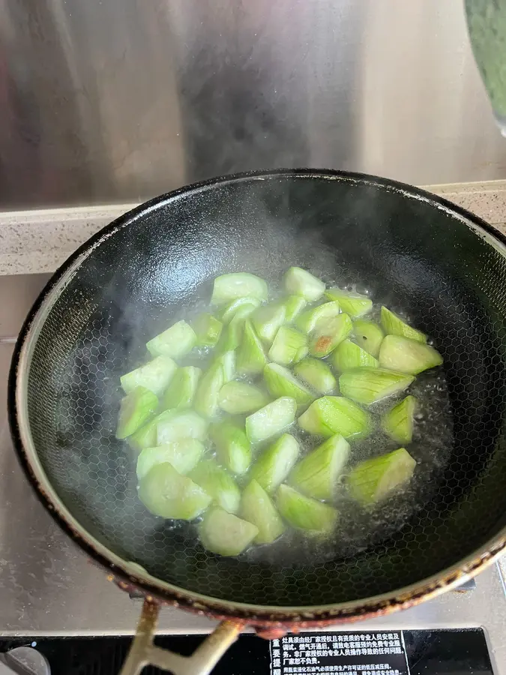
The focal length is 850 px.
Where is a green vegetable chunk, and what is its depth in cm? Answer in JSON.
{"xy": [372, 384], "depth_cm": 55.2}
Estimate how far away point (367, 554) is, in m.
0.490
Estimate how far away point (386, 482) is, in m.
0.511
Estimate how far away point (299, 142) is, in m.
0.632
